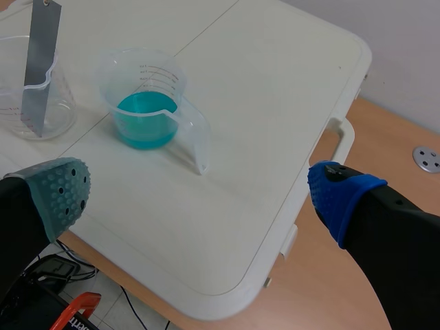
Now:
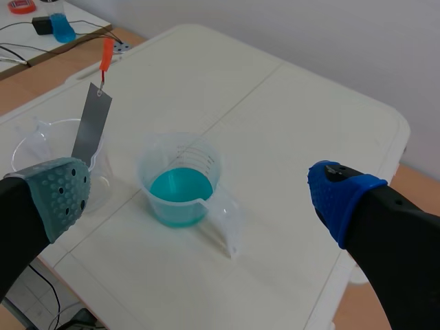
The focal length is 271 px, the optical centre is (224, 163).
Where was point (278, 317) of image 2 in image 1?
[246, 222]
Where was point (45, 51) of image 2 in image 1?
out of view
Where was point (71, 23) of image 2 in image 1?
out of view
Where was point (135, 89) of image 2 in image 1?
[92, 17]
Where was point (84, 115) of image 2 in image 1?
[34, 30]
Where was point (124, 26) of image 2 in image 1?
out of view
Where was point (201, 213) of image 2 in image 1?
[168, 131]
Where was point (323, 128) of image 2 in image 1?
[289, 56]
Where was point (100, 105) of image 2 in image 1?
[49, 16]
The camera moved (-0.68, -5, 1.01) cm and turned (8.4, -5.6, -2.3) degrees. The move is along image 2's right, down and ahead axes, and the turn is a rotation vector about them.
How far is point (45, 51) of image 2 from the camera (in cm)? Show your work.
Match in image 1: out of view, so can't triangulate
Depth by eye ≈ 87.8 cm
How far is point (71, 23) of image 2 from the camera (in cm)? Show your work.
Match in image 1: out of view, so can't triangulate
Depth by eye ≈ 99.7 cm
